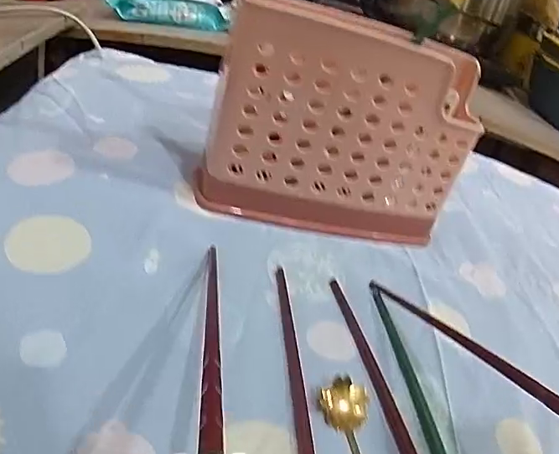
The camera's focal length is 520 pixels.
1. What is the distance between the camera and the spot at (108, 264)? [centimeters] Roughly is fine. Format: JSON
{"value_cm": 29}
2. Check: the spot at (272, 38) nearer than 10 cm to camera? Format: JSON
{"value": false}
3. Please verify whether the lens is less than 40 cm from the spot at (250, 302). Format: JSON
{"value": true}
4. Which has the lower depth value, the spot at (358, 116) or the spot at (16, 360)? Format: JSON
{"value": "spot at (16, 360)"}
